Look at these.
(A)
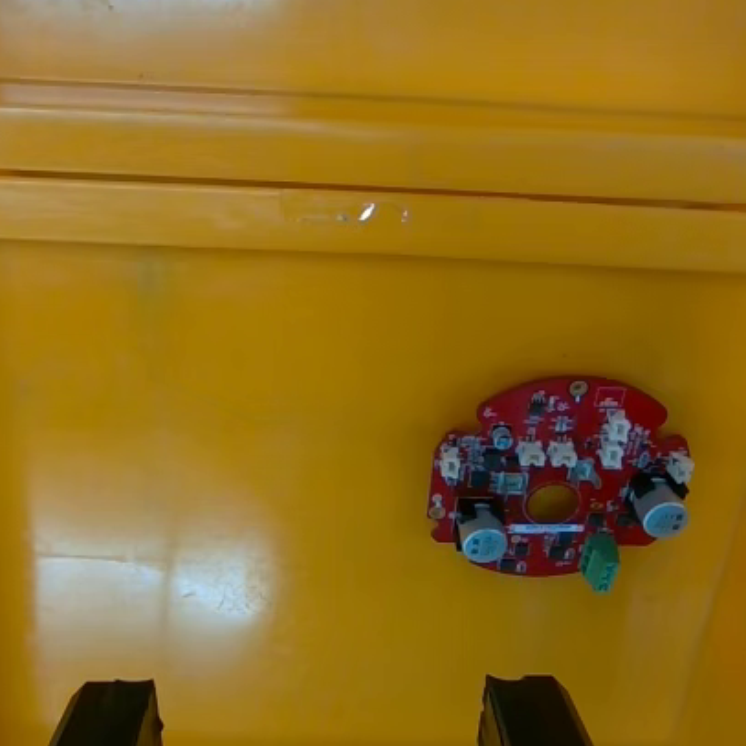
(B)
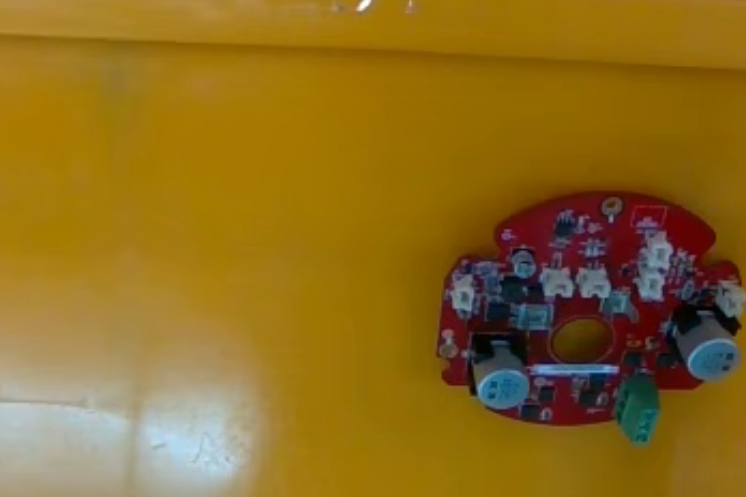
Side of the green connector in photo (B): right.
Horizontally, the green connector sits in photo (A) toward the right.
